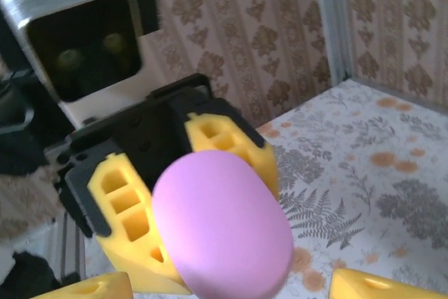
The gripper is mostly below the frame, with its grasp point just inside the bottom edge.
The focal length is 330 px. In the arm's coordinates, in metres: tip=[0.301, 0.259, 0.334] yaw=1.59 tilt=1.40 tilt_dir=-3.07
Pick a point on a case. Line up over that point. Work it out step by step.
Case: pixel (220, 230)
Going straight down, the gripper lands at: (233, 290)
Error right in the image ≈ -0.002 m
Error up in the image ≈ 0.016 m
Image right, in the arm's axes = (cos(yaw), sin(yaw)) = (cos(1.59), sin(1.59)) = (-0.019, 1.000)
Image up, in the arm's axes = (-sin(yaw), cos(yaw)) = (-1.000, -0.019)
Move = error right × image right + error up × image up = -0.002 × (-0.019, 1.000) + 0.016 × (-1.000, -0.019) = (-0.016, -0.002) m
New position = tip + move = (0.301, 0.259) + (-0.016, -0.002) = (0.285, 0.257) m
Distance to move = √((-0.016)² + (-0.002)²) = 0.016 m
Lined up already (within 0.02 m)? 0.016 < 0.02, so yes
